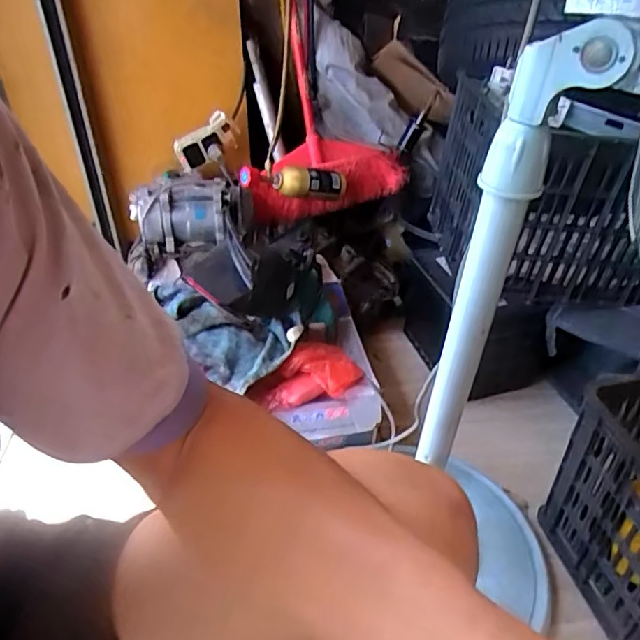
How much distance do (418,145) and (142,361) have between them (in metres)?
1.10

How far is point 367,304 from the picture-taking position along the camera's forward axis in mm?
1123

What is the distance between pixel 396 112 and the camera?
1243mm

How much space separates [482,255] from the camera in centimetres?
48.4

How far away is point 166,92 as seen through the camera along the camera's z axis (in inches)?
41.93

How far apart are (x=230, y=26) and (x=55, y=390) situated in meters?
0.96

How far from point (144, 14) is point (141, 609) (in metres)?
1.01

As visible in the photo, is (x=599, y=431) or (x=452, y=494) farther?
(x=599, y=431)

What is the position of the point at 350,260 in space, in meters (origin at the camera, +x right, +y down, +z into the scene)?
(0.063, -0.122, 1.143)

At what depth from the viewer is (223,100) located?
1077 millimetres

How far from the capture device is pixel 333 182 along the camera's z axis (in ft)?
3.48

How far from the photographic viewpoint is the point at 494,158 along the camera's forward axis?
0.42 meters

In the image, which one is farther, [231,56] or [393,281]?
[393,281]

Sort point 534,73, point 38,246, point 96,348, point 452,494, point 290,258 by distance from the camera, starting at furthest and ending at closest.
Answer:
point 290,258 > point 534,73 > point 452,494 > point 96,348 > point 38,246

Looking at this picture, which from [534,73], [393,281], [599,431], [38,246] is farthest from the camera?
[393,281]

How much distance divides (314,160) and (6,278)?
97.2 cm

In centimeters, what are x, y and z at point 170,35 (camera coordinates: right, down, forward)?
(-27.4, -52.0, 101.4)

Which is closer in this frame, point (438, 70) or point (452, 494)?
point (452, 494)

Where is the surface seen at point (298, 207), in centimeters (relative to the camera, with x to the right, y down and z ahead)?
(-4.3, -22.8, 111.9)

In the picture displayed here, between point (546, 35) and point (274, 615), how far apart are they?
380 mm

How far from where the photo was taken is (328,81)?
1.19 meters

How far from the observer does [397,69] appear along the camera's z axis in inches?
45.06

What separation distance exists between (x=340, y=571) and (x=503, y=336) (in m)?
0.81
